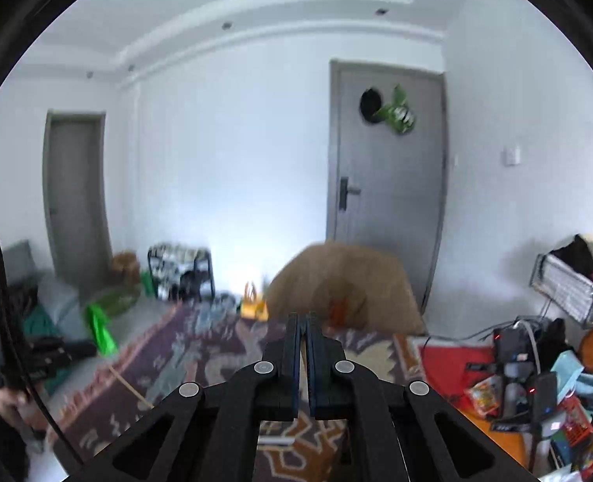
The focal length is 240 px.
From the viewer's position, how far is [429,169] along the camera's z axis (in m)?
1.486

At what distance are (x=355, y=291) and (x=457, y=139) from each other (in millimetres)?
1289

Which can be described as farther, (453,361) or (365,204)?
(365,204)

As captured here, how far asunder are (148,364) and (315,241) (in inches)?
59.26

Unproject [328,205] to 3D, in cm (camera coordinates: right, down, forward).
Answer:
(23.2, -25.9, 172.6)

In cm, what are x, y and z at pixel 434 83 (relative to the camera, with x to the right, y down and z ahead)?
(99.8, -119.0, 128.2)

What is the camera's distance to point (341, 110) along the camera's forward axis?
1.518 m

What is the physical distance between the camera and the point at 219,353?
0.506 meters

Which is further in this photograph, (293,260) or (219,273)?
(219,273)

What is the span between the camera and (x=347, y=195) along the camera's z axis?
1677 mm

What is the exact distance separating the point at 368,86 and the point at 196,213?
1729 millimetres

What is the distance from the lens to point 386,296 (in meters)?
0.686

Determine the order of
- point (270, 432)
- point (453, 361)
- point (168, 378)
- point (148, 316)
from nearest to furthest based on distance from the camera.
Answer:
point (270, 432) < point (168, 378) < point (453, 361) < point (148, 316)

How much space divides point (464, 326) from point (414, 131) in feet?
4.293

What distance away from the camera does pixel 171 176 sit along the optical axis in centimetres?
195.6

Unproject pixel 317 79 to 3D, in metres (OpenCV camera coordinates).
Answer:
(0.149, -1.197, 1.487)

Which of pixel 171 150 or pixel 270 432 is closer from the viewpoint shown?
pixel 270 432

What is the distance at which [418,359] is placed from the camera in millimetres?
473

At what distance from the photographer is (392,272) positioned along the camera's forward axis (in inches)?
27.96

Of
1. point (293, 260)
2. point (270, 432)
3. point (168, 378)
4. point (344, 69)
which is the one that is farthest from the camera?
point (344, 69)

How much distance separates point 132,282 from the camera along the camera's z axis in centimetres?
223.6

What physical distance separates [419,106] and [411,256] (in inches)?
44.71

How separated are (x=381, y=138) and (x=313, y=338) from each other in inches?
67.29
